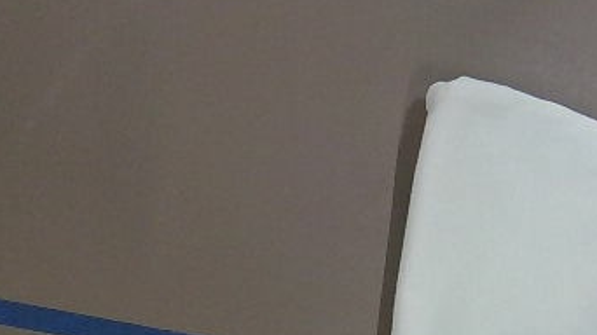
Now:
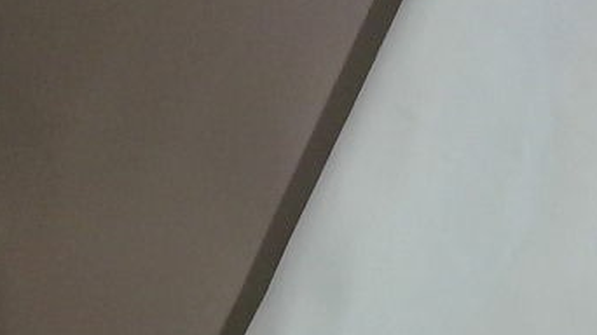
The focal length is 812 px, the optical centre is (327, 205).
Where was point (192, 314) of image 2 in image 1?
out of view
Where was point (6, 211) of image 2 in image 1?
out of view
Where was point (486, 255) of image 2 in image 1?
out of view
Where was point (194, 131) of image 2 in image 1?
out of view
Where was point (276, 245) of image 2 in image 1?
out of view
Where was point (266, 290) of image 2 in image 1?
out of view
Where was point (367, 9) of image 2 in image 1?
out of view
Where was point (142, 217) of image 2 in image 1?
out of view
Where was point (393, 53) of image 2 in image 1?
out of view
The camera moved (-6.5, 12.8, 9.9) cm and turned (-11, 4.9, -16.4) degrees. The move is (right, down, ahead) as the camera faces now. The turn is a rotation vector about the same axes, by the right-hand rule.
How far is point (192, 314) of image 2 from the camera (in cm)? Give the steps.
Same point in image 1: out of view, so can't triangulate
Estimated depth: about 23.8 cm
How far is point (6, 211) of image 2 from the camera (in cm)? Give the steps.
Same point in image 1: out of view, so can't triangulate
Estimated depth: about 22.1 cm
